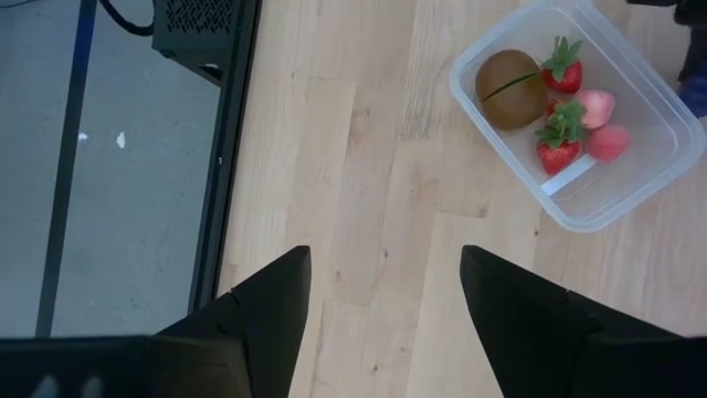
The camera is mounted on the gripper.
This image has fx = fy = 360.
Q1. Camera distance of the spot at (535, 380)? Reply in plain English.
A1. The spot at (535, 380) appears at a camera distance of 7.1 centimetres.

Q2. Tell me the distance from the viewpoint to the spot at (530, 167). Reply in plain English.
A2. The image puts the spot at (530, 167) at a depth of 32.2 centimetres.

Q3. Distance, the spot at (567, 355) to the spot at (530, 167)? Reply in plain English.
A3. A string stretched from the spot at (567, 355) to the spot at (530, 167) would measure 29.3 centimetres.

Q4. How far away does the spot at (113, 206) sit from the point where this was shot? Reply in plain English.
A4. The distance from the camera to the spot at (113, 206) is 132.4 centimetres.

